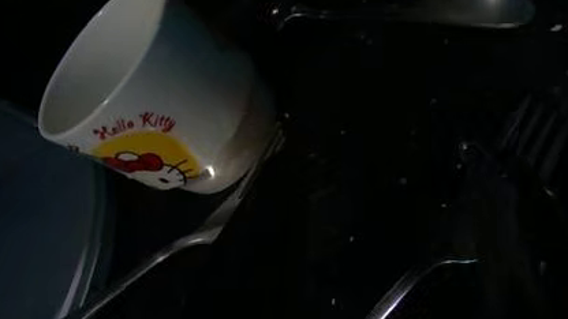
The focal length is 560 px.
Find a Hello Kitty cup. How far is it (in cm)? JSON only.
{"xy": [152, 90], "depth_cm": 22.5}
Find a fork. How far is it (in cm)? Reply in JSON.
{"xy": [385, 315], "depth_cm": 17.1}
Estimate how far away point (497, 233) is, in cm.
8.1
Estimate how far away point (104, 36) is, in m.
0.28
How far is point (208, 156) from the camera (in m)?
0.25
